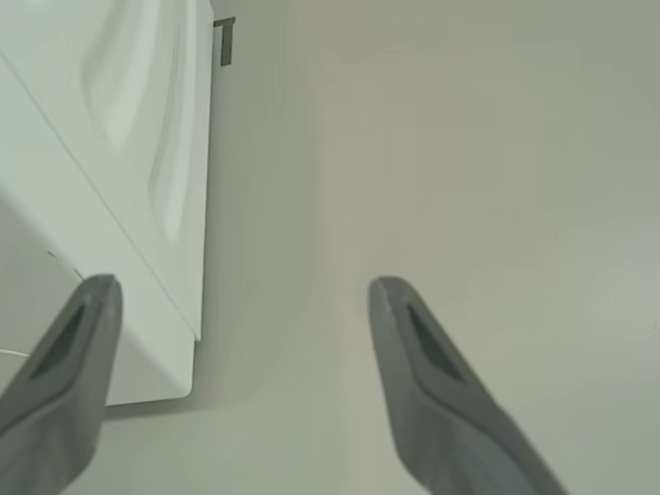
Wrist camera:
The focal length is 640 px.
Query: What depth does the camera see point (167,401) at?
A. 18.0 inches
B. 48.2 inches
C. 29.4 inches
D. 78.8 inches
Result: A.
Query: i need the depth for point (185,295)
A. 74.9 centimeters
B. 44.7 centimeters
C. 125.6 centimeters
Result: B.
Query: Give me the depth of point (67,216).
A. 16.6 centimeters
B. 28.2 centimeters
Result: B.
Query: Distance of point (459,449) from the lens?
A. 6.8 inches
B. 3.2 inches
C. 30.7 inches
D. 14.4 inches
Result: B.
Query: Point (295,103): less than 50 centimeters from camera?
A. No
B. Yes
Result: A.
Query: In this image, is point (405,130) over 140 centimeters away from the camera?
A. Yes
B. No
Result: B.
